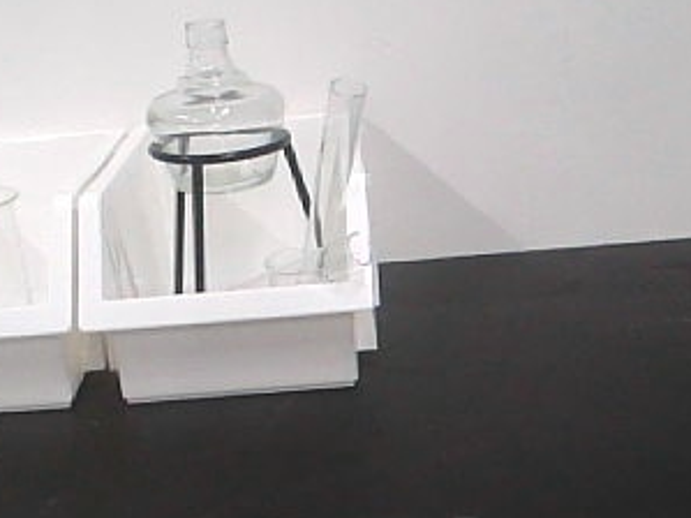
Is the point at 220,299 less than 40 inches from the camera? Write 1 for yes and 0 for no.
1
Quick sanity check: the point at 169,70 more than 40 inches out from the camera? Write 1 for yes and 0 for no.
0
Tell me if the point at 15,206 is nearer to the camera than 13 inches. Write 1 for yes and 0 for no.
0
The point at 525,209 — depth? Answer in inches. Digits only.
31.3
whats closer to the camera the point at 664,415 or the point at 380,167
point at 664,415
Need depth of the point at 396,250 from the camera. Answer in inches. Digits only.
31.6
